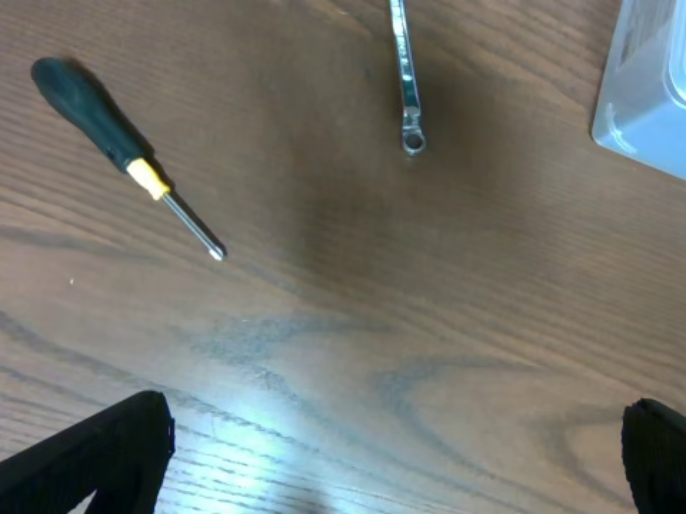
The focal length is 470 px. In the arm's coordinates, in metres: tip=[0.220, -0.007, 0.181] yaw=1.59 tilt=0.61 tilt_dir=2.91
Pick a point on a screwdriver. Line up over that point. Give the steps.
Screwdriver: pixel (70, 92)
Spot straight below the gripper: (340, 353)
Offset right in the image ≈ -0.156 m
Offset up in the image ≈ 0.145 m
Image right, in the arm's axes = (cos(yaw), sin(yaw)) = (cos(1.59), sin(1.59)) = (-0.019, 1.000)
Image up, in the arm's axes = (-sin(yaw), cos(yaw)) = (-1.000, -0.019)
Move = offset right × image right + offset up × image up = -0.156 × (-0.019, 1.000) + 0.145 × (-1.000, -0.019) = (-0.142, -0.159) m
Goal = tip + move = (0.220, -0.007) + (-0.142, -0.159) = (0.078, -0.166) m
Distance to move = √((-0.142)² + (-0.159)²) = 0.213 m
Lined up to begin with (within 0.02 m)? 0.213 ≥ 0.02, so no
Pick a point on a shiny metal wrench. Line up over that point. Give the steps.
Shiny metal wrench: pixel (413, 136)
Spot straight below the gripper: (340, 353)
Offset right in the image ≈ 0.043 m
Offset up in the image ≈ 0.139 m
Image right, in the arm's axes = (cos(yaw), sin(yaw)) = (cos(1.59), sin(1.59)) = (-0.019, 1.000)
Image up, in the arm's axes = (-sin(yaw), cos(yaw)) = (-1.000, -0.019)
Move = offset right × image right + offset up × image up = 0.043 × (-0.019, 1.000) + 0.139 × (-1.000, -0.019) = (-0.140, 0.040) m
Goal = tip + move = (0.220, -0.007) + (-0.140, 0.040) = (0.080, 0.033) m
Distance to move = √((-0.140)² + 0.040²) = 0.146 m
Lined up to begin with (within 0.02 m)? 0.146 ≥ 0.02, so no
